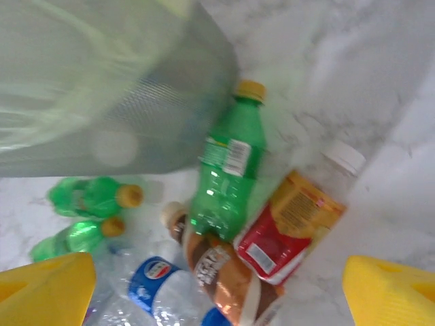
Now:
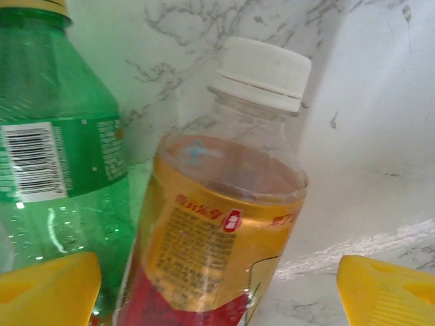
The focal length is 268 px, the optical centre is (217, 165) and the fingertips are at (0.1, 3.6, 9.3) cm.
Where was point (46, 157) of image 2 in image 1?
[241, 157]
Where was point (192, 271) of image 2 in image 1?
[295, 218]
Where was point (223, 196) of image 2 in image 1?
[320, 192]
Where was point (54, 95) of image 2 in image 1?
[251, 134]
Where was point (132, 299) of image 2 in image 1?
[258, 226]
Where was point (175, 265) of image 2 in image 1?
[289, 214]
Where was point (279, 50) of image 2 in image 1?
[354, 151]
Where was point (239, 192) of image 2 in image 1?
[326, 193]
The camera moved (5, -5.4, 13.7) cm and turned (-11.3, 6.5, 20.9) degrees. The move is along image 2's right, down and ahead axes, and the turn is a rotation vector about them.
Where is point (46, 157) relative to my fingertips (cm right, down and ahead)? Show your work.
In image 1: (241, 157)
Lens distortion: small
With the camera's turn undone = (241, 157) rotated by (11.3, -6.5, -20.9) degrees = (197, 102)
Disparity in x = 197 - 46 = 151 px
Pixels from centre = 197 - 217 = -20 px
Depth = (focal length * move right - pixels from centre * move ahead) / disparity = (268 * 5 - (-20) * 13.7) / 151 = (1340 - (-274)) / 151 = 1614 / 151 = 10.7 cm
Right of the camera = (x - centre x) * depth / focal length = (46 - 217) * 10.7 / 268 = -6.8 cm
Down from the camera = (y - centre y) * depth / focal length = (157 - 165) * 10.7 / 268 = -0.3 cm
From the fingertips = (right, down, depth) - fingertips = (-6.8, -0.3, 10.7) - (0.1, 3.6, 9.3) = (-6.9, -3.9, 1.4) cm
Is that point where the fingertips would close? no
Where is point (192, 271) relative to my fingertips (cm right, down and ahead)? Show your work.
In image 1: (295, 218)
Lens distortion: small
With the camera's turn undone = (295, 218) rotated by (11.3, -6.5, -20.9) degrees = (267, 140)
Disparity in y = 140 - 271 = -131 px
Pixels from centre = 140 - 165 = -25 px
Depth = (focal length * move down - pixels from centre * move ahead) / disparity = (268 * (-5.4) - (-25) * 13.7) / (-131) = (-1447.2 - (-342.5)) / (-131) = -1104.7 / (-131) = 8.4 cm
Right of the camera = (x - centre x) * depth / focal length = (192 - 217) * 8.4 / 268 = -0.8 cm
Down from the camera = (y - centre y) * depth / focal length = (271 - 165) * 8.4 / 268 = 3.3 cm
From the fingertips = (right, down, depth) - fingertips = (-0.8, 3.3, 8.4) - (0.1, 3.6, 9.3) = (-0.9, -0.3, -0.9) cm
Is that point where the fingertips would close? yes
